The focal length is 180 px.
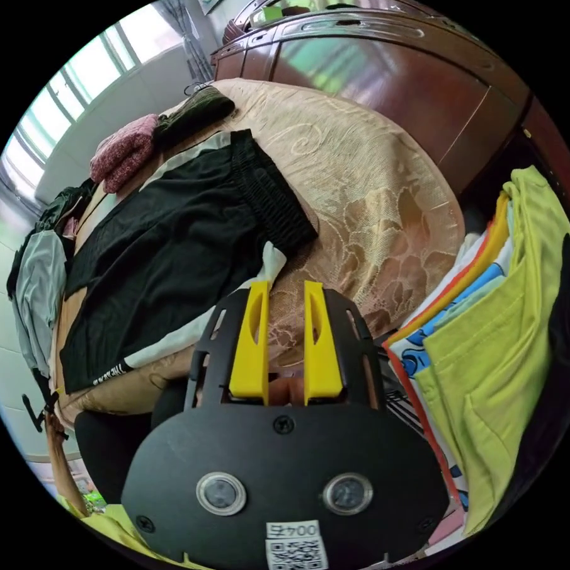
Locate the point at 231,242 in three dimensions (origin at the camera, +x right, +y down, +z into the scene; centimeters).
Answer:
(-8.5, -6.7, 26.8)

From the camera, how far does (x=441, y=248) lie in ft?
0.759

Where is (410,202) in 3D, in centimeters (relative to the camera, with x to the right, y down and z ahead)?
(19.0, -12.7, 21.0)

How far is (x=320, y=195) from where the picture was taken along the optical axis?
0.897 feet

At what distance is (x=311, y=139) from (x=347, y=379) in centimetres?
41.4

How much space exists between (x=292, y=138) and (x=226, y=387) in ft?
1.500

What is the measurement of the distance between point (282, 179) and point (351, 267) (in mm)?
200

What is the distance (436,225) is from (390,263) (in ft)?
0.435

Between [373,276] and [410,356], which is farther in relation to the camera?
[373,276]

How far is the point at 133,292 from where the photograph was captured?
0.984ft

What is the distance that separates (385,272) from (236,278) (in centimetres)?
21.7

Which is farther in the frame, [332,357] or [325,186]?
[325,186]

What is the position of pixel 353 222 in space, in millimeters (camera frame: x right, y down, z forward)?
(105, -98, 253)

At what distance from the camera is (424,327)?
0.124m

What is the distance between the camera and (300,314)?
0.259 metres

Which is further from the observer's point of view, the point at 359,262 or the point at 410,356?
the point at 359,262

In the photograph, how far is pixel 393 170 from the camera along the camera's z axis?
200 mm

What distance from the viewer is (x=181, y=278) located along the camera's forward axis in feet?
0.917

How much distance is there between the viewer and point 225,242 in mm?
272

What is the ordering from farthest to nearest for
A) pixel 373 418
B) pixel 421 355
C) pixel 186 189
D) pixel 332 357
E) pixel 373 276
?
pixel 186 189 > pixel 373 276 > pixel 421 355 > pixel 332 357 > pixel 373 418

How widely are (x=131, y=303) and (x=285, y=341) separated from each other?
33.4 centimetres

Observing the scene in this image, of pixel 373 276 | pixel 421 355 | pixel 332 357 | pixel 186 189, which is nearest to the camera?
pixel 332 357

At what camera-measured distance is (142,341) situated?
0.263 meters
